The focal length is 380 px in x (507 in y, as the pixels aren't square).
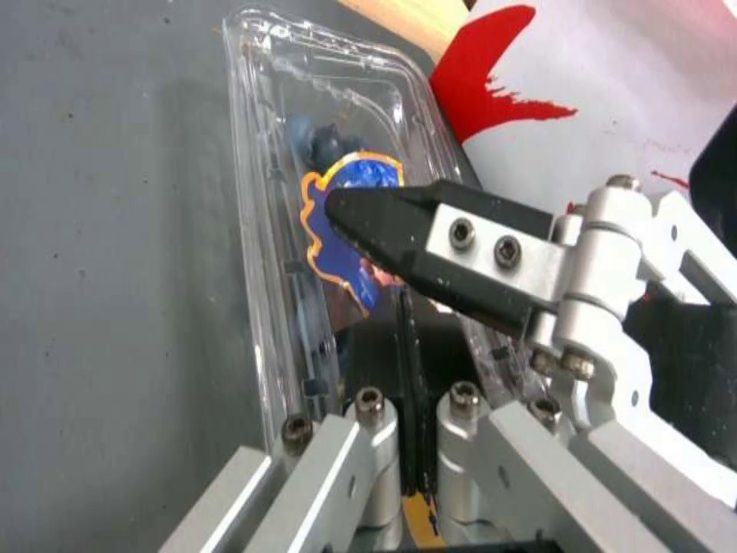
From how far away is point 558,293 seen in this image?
106 millimetres

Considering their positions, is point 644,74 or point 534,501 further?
point 644,74

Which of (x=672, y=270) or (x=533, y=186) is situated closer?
(x=672, y=270)

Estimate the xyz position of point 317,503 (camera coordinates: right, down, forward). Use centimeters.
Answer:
(-1.0, 3.2, 7.1)

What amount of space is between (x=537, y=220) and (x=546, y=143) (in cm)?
19.2

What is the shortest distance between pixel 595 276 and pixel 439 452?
5.5cm

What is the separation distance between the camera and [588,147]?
0.254 metres

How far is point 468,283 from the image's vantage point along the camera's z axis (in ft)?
0.383

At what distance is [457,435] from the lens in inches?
3.63

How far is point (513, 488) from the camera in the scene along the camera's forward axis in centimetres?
7.7

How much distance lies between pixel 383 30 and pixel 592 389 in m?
0.310

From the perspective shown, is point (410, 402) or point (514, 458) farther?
point (410, 402)

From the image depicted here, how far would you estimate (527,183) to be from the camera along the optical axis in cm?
29.2

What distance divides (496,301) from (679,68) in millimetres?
200

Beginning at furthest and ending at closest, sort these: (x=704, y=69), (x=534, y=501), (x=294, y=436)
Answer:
(x=704, y=69), (x=294, y=436), (x=534, y=501)

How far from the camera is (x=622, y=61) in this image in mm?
237

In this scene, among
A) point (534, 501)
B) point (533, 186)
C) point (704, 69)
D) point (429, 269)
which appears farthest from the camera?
point (533, 186)

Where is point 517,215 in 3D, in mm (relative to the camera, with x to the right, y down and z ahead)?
(47, -15, 117)

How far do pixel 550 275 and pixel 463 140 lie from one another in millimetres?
254

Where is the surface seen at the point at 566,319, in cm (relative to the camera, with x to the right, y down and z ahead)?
(5.4, 0.8, 10.1)

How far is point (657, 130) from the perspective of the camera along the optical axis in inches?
8.83

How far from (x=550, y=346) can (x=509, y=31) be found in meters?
0.267

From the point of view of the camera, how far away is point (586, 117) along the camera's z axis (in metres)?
0.254
